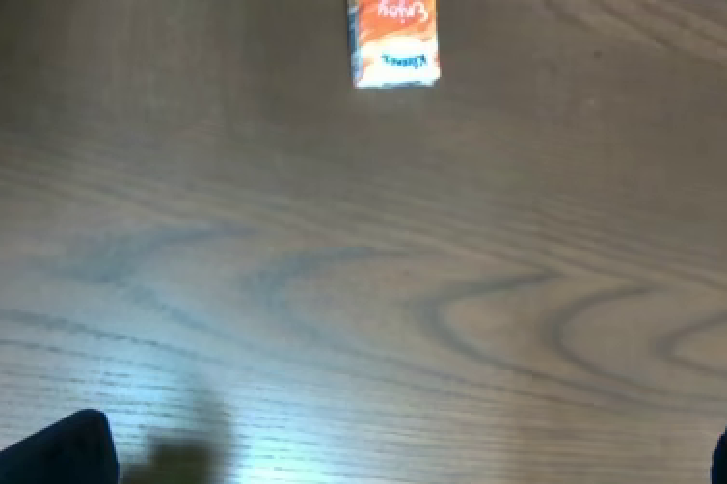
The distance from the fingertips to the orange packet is 33 cm.
